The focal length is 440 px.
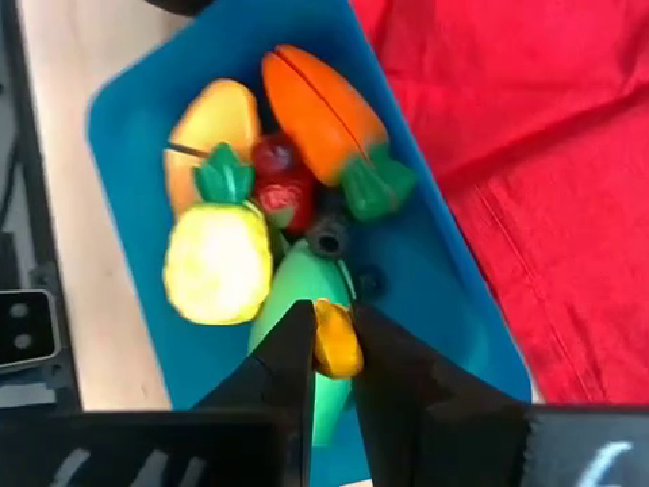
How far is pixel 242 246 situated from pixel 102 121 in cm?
9.1

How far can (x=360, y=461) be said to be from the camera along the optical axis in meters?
0.15

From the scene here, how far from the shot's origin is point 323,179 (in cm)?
19.4

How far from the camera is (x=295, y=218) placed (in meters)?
0.20

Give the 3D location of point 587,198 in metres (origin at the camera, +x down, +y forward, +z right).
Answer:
(-0.018, 0.185, 0.106)

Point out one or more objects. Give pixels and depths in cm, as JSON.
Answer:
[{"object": "yellow stick", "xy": [337, 340], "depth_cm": 8.7}, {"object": "tupperware", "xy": [130, 129], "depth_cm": 20.6}]

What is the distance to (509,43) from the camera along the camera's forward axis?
200 mm

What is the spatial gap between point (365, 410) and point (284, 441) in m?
0.05

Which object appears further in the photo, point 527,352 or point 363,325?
point 527,352

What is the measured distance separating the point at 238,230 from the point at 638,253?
6.30 inches

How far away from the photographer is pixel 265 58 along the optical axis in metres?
0.21

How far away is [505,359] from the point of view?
5.64 inches

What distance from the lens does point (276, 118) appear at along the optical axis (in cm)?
21.7

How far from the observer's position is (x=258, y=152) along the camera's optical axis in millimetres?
190

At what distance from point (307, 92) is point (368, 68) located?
34 mm

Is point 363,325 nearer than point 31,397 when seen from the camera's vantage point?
Yes

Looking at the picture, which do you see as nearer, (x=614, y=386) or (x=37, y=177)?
(x=614, y=386)

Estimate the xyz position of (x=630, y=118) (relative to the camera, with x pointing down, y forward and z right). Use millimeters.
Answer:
(-50, 181, 121)
